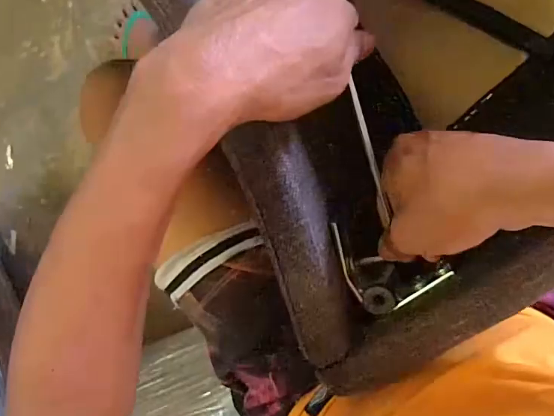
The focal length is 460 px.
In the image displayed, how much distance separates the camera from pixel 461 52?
0.53m

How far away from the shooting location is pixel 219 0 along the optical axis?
217 millimetres

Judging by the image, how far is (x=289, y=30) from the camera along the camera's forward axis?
0.20 metres

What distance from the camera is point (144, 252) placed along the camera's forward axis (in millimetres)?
197

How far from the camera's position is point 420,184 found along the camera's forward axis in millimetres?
226

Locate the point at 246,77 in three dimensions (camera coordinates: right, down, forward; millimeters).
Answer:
(-15, -55, 192)

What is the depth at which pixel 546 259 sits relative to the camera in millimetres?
219

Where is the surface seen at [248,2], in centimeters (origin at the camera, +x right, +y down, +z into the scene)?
(-1.8, -9.8, 20.9)

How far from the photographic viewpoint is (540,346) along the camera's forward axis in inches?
11.04

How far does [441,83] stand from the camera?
0.55 meters

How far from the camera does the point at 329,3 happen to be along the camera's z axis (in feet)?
0.73

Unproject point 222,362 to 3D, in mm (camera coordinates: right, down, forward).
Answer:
(-56, 141, 416)
